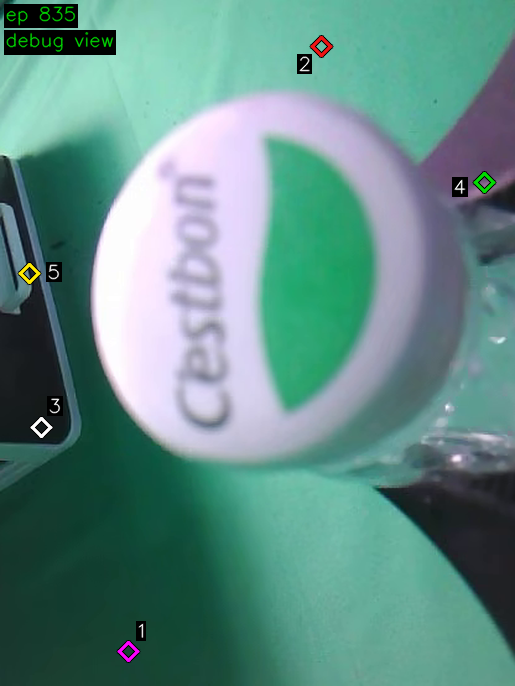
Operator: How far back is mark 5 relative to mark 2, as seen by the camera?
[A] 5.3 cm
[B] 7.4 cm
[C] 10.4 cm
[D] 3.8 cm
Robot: C
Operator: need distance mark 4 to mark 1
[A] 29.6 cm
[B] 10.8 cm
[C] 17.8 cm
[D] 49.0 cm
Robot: D
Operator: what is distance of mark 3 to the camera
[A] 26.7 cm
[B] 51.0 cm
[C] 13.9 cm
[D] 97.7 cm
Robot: B
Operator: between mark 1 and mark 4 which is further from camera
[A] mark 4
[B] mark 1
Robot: B
